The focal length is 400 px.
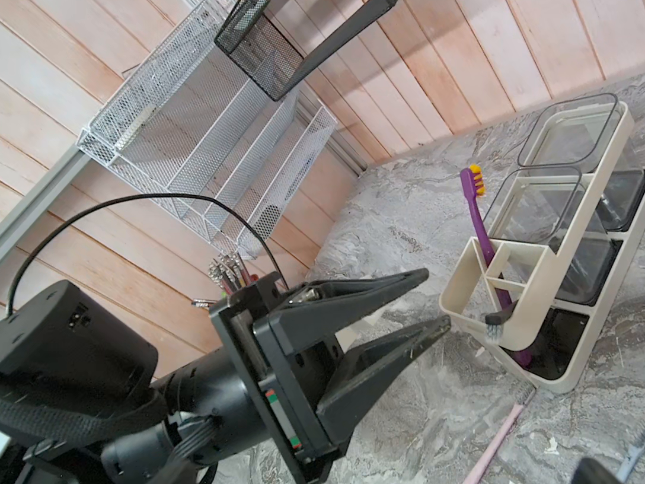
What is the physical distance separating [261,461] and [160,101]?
55.4 cm

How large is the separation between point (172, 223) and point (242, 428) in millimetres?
649

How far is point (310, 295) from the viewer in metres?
0.21

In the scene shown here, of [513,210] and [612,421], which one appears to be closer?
[612,421]

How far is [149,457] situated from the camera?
0.775 ft

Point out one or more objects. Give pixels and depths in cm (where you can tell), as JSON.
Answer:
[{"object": "dark toothbrush", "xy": [496, 323]}, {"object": "cream-white toothbrush holder", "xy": [460, 287], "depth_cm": 35.3}, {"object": "purple toothbrush", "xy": [477, 215], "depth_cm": 33.3}]

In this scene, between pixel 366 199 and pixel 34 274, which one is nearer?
pixel 34 274

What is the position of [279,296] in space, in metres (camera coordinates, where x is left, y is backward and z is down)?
(0.022, -0.224, 0.028)

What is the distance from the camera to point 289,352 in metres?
0.19

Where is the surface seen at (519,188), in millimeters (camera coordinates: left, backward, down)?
(-189, -357, -48)

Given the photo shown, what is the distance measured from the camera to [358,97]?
873 millimetres

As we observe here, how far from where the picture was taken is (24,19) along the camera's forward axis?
2.406 ft

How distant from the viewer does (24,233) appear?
694mm

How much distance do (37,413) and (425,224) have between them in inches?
21.51

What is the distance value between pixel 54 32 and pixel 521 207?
0.80 metres

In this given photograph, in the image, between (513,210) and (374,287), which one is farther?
(513,210)

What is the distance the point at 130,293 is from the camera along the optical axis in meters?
0.77

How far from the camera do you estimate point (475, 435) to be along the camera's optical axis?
14.50 inches
